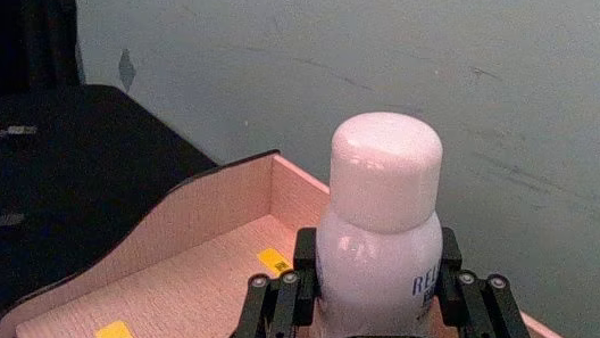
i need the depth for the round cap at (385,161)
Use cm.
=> Approx. 12.1 cm.
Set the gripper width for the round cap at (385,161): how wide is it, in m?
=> Approx. 0.031 m.
